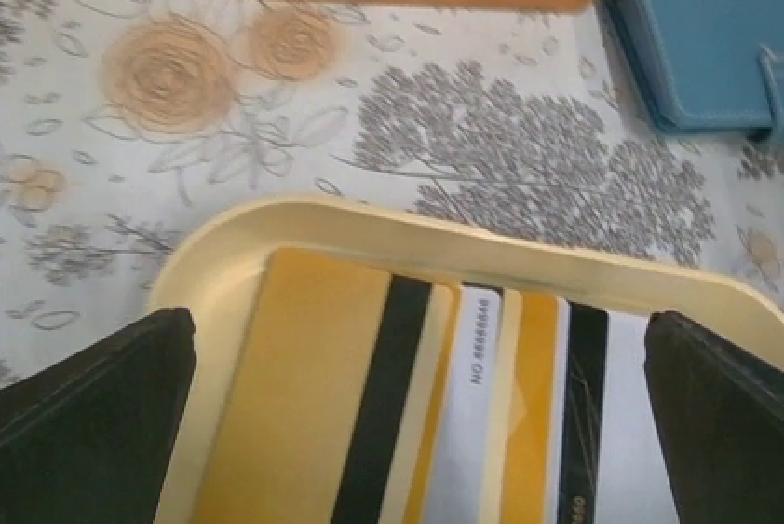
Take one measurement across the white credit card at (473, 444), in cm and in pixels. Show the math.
Physical span ≈ 1.9 cm
Edge pixels: (437, 439), (501, 449)
Apparent span = sqrt((501 - 437)^2 + (449 - 439)^2) = 65 px
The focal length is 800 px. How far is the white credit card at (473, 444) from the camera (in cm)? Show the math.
Distance = focal length * physical span / apparent span = 800 * 1.9 / 65 = 23.4 cm
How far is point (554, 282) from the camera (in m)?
0.243
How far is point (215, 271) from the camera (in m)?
0.225
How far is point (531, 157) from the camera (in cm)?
27.5
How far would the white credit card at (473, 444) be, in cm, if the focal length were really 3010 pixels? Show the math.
Distance = focal length * physical span / apparent span = 3010 * 1.9 / 65 = 88.0 cm
